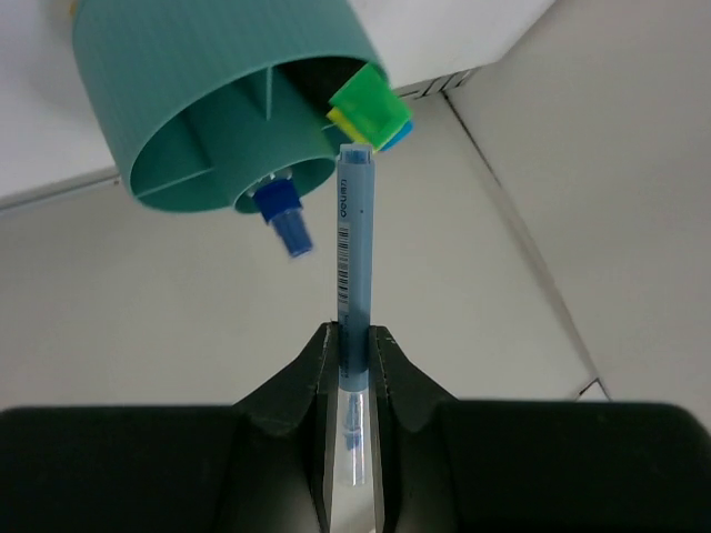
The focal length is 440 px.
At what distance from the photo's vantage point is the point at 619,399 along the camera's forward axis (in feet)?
1.893

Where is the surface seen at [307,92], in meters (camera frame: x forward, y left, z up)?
(0.225, 0.023, 0.089)

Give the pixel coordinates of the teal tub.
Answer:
(200, 100)

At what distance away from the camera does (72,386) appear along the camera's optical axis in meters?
0.432

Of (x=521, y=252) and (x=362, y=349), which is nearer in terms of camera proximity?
(x=362, y=349)

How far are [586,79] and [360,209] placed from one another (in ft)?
1.474

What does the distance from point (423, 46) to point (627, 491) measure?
44.8 centimetres

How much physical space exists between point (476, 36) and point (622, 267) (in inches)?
12.14

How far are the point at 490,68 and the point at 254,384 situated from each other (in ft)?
1.586

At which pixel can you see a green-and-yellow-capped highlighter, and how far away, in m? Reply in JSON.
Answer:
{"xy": [367, 106], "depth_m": 0.207}

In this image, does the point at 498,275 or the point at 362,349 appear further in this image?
the point at 498,275

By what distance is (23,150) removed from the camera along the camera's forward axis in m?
0.294

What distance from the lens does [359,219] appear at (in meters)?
0.129

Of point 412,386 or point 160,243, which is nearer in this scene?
point 412,386

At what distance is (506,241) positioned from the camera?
61.7 cm

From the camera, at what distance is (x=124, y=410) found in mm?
34

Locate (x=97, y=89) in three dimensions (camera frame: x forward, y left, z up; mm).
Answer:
(193, 113, 78)

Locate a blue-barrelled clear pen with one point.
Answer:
[353,255]

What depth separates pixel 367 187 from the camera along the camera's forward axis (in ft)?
0.420

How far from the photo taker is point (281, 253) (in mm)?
523
